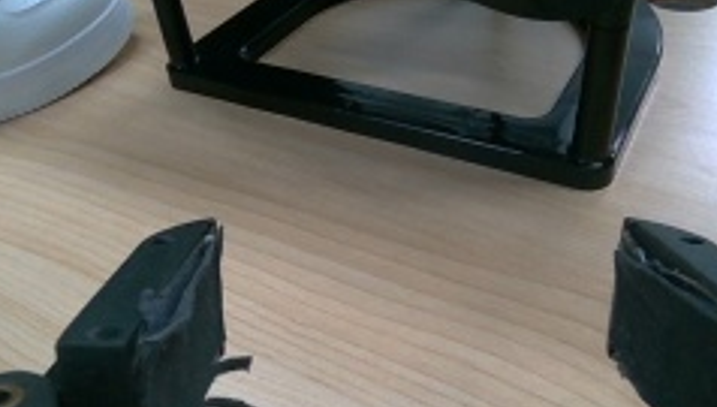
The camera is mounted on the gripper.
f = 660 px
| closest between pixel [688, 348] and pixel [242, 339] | Pixel [688, 348]. |
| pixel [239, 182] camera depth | 0.330 m. |
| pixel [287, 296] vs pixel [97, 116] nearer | Pixel [287, 296]. |
